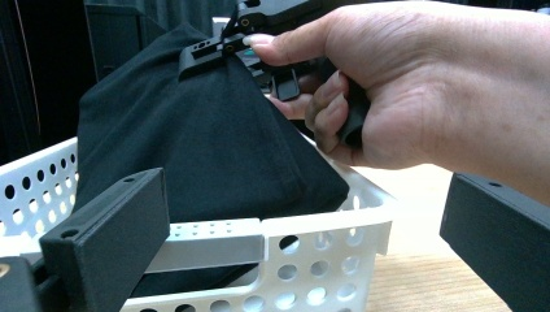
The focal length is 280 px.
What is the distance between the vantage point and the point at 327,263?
5.04 inches

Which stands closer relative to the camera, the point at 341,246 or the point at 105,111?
the point at 341,246

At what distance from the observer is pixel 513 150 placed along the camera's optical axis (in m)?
0.10

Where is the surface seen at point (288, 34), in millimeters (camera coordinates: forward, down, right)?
(159, -69, 8)

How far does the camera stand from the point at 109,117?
23.6cm

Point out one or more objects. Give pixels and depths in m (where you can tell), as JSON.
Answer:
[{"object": "cloth", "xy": [196, 148]}, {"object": "basket", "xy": [324, 228], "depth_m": 0.110}]

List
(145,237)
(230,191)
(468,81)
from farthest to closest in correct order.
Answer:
(230,191), (468,81), (145,237)

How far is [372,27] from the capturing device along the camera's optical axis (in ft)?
0.40

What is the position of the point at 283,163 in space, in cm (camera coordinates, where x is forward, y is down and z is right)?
(14.4, 0.3, 0.4)

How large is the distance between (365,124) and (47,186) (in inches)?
8.69

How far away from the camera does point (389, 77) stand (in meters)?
0.13

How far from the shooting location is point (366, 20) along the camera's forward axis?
0.12m

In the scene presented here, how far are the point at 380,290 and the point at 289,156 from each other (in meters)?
0.12

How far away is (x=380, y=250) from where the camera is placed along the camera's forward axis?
0.425 feet

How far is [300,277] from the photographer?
0.419 feet

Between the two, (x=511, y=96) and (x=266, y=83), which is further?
(x=266, y=83)

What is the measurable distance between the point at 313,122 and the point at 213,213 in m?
0.08

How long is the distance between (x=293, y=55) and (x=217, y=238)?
0.11 m
